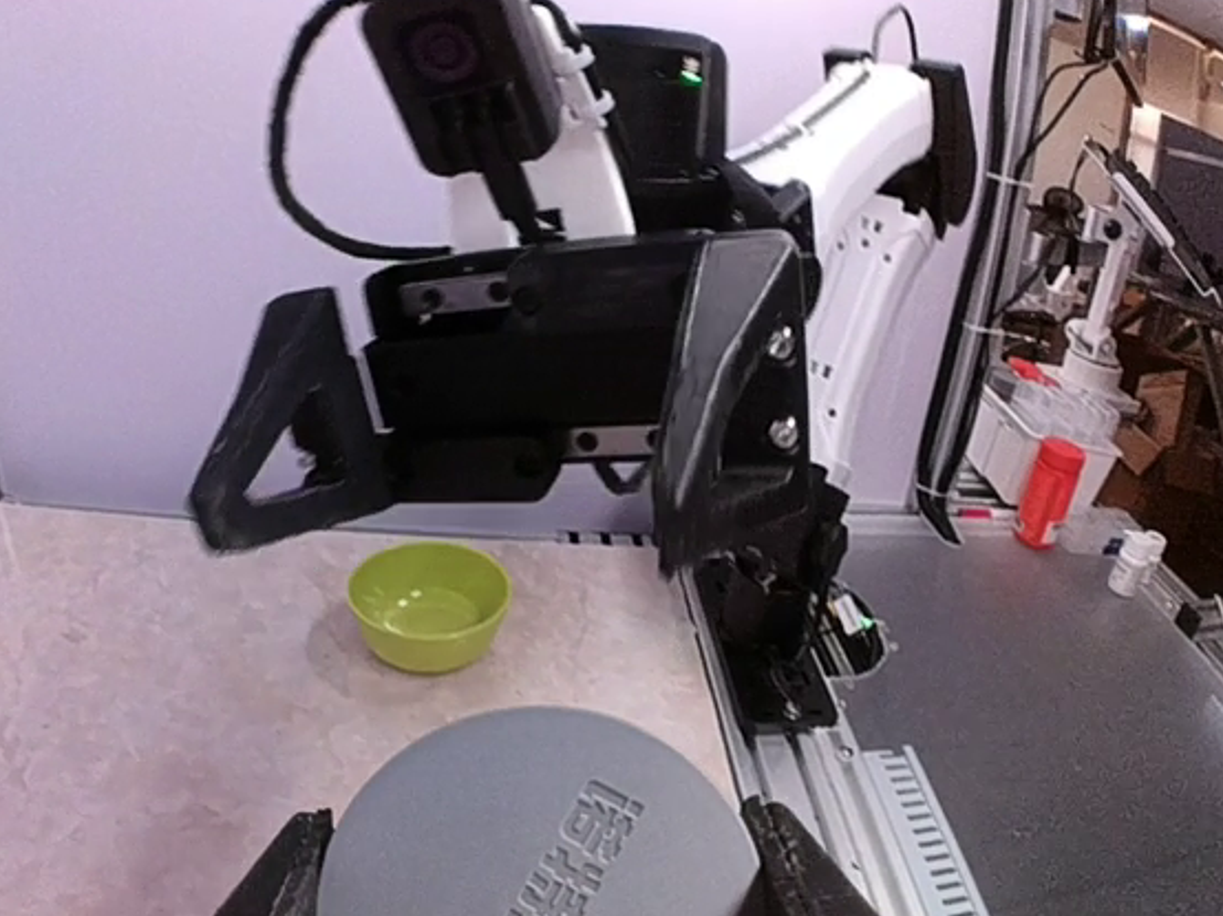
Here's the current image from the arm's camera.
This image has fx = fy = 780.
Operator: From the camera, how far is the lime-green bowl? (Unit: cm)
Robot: 56.4
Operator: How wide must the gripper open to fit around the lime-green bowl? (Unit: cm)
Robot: 10.6
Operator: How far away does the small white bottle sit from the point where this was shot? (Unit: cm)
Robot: 60.2
